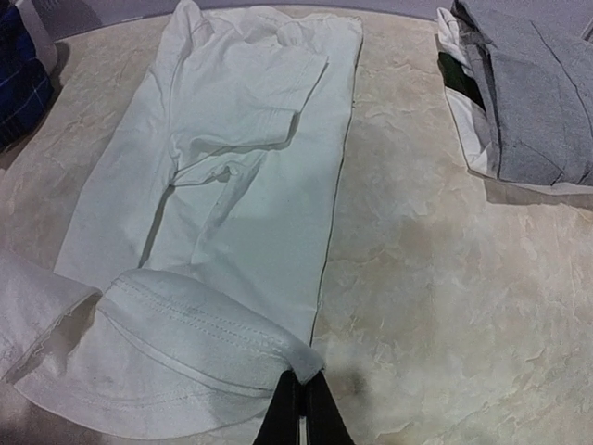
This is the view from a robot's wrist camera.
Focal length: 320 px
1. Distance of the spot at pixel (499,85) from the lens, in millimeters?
I'd estimate 229 mm.
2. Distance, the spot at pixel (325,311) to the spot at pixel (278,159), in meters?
Estimated: 0.137 m.
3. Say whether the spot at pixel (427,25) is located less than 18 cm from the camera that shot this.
nope
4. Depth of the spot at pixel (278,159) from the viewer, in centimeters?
Roughly 28.0 cm from the viewpoint.
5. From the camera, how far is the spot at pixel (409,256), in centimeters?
25.5 cm, roughly.
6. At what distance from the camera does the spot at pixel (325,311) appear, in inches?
Roughly 9.5 in.
